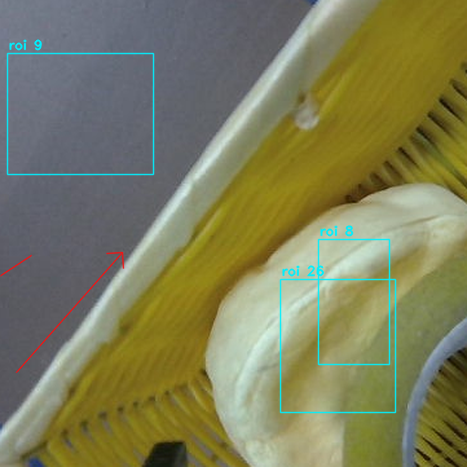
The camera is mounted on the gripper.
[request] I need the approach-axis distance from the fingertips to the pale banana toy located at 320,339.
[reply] 9 mm.
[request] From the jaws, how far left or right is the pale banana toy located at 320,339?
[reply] Left: 13 mm.
